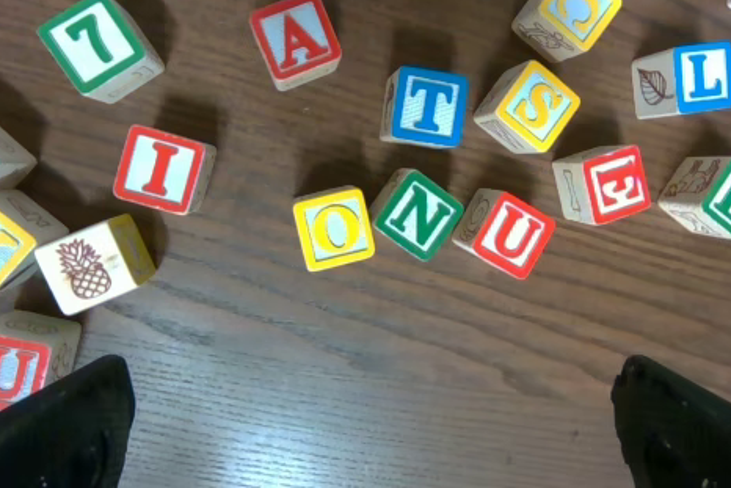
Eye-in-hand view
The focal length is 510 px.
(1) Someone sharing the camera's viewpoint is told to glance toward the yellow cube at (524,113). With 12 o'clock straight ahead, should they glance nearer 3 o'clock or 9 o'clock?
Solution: 3 o'clock
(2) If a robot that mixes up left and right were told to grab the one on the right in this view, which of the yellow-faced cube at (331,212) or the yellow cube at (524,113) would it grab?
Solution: the yellow-faced cube
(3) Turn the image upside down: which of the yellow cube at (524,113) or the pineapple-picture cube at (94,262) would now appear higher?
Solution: the pineapple-picture cube
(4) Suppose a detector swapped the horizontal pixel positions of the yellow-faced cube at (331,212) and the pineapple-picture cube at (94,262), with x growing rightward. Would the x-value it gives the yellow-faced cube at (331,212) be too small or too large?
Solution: too small
